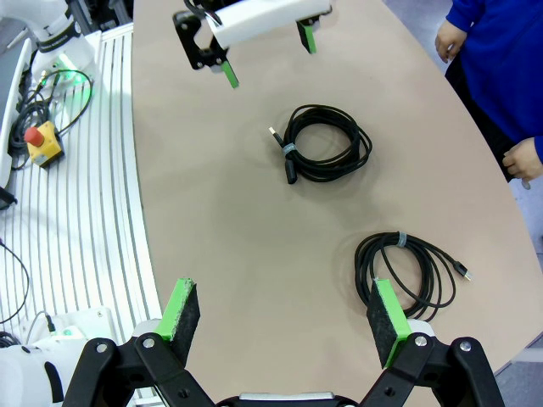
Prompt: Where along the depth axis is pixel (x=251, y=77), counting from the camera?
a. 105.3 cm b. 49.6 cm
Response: b

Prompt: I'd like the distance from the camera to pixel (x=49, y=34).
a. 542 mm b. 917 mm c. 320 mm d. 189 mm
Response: a

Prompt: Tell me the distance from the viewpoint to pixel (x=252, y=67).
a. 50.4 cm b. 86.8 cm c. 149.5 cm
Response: a

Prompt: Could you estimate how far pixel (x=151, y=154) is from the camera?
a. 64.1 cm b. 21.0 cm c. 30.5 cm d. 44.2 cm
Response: d

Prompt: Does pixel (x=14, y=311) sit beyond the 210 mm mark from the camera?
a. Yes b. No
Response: a

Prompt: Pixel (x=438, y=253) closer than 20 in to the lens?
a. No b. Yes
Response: b

